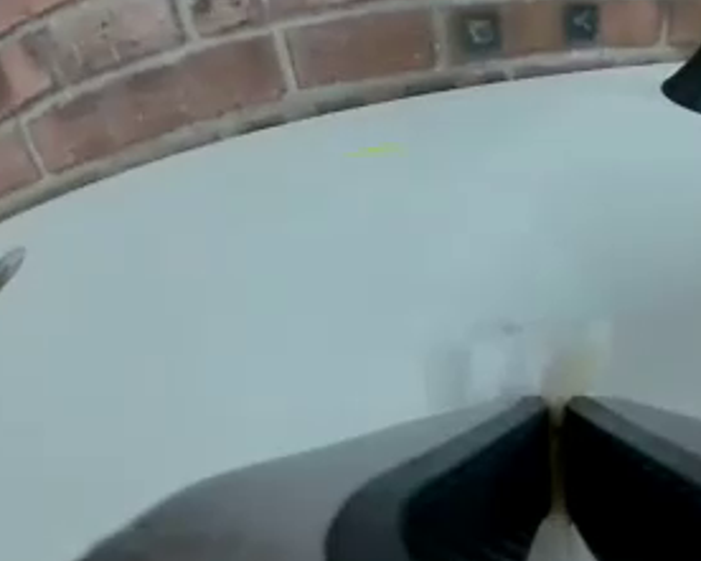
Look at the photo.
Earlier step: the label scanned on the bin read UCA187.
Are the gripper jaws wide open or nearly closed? Nearly closed
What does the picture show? A dark gripper with its jaws close together is over a pale, mostly empty surface, with brickwork along the top and a small yellow-green mark on the surface.
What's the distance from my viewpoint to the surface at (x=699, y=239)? about 123 millimeters
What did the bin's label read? The bin's label read UCA187.
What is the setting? A smooth, pale surface is in front of a red brick wall or brick-patterned backdrop.
